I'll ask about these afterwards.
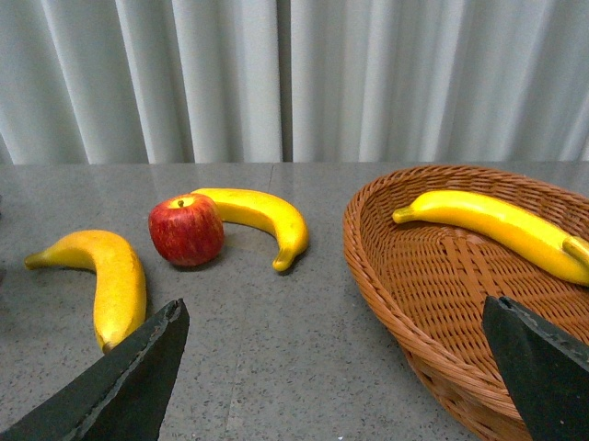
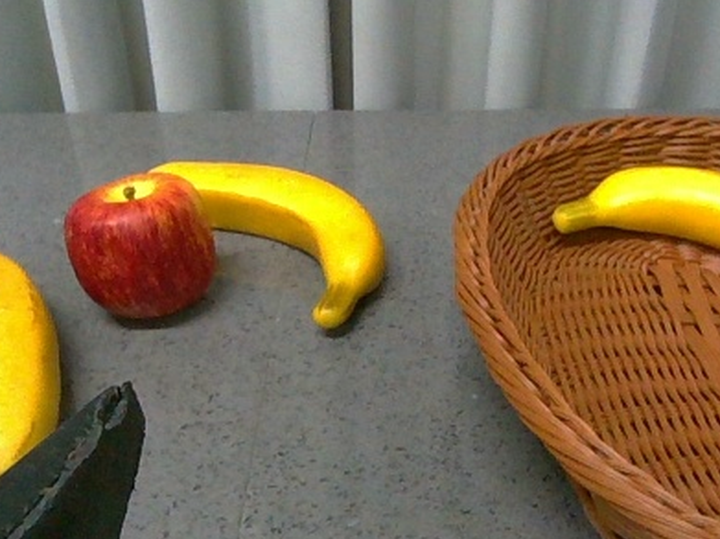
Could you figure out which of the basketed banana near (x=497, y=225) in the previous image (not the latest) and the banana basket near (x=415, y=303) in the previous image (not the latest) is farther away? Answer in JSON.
{"answer": "basketed banana"}
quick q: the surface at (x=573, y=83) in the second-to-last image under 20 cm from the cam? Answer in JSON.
{"answer": false}
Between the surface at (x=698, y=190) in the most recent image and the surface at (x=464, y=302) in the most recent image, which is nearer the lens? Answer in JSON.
{"answer": "surface at (x=464, y=302) in the most recent image"}
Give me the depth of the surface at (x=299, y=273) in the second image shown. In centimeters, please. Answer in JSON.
{"answer_cm": 41.8}
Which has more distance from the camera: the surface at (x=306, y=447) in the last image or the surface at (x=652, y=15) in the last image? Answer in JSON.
{"answer": "surface at (x=652, y=15) in the last image"}
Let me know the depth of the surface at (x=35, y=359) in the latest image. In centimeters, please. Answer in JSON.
{"answer_cm": 30.2}
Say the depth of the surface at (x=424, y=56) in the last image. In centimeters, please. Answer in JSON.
{"answer_cm": 64.7}
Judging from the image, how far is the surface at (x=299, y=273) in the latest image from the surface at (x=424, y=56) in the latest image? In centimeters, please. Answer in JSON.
{"answer_cm": 31.3}
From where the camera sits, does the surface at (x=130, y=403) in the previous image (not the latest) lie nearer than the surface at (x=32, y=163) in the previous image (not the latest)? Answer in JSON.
{"answer": true}
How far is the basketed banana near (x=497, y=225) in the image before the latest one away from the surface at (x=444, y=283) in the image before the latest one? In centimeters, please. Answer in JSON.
{"answer_cm": 9.6}
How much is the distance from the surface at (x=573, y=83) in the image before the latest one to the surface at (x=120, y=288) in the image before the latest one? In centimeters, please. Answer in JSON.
{"answer_cm": 73.2}
